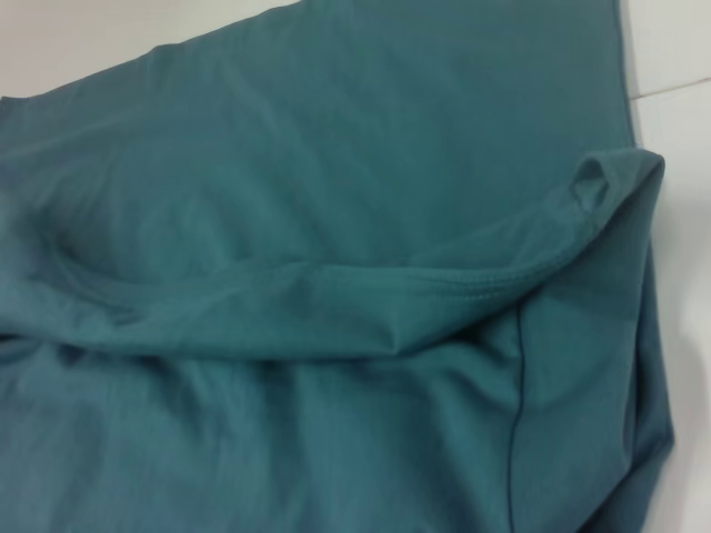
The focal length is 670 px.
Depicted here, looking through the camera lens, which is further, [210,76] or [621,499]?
[210,76]

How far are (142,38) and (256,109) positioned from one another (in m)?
0.230

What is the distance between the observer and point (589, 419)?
0.230 meters

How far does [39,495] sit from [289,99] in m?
0.272

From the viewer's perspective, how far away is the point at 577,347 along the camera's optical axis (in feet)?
0.817

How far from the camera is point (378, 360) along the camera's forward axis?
0.921 ft

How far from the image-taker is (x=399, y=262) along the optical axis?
31.0 centimetres

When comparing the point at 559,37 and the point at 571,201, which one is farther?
the point at 559,37

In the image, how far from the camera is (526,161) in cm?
31.9

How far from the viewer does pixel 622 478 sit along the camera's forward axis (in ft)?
0.711

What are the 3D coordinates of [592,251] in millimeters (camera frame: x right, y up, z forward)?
(92, 7, 271)

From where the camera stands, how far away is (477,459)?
0.235 meters

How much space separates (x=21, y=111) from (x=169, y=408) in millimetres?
420

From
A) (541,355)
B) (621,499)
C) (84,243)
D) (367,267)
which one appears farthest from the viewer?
(84,243)

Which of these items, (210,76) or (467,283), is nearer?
(467,283)

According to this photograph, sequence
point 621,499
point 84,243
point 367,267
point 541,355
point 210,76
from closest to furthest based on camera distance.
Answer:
1. point 621,499
2. point 541,355
3. point 367,267
4. point 84,243
5. point 210,76

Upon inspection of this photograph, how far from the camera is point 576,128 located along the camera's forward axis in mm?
321

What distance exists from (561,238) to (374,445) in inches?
4.35

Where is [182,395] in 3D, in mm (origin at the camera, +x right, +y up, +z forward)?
(-82, -59, 312)

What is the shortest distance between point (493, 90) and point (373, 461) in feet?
0.699

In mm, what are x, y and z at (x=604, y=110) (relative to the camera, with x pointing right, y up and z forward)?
(115, 75, 320)

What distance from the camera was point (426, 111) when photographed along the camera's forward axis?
375mm

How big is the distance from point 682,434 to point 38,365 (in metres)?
0.319
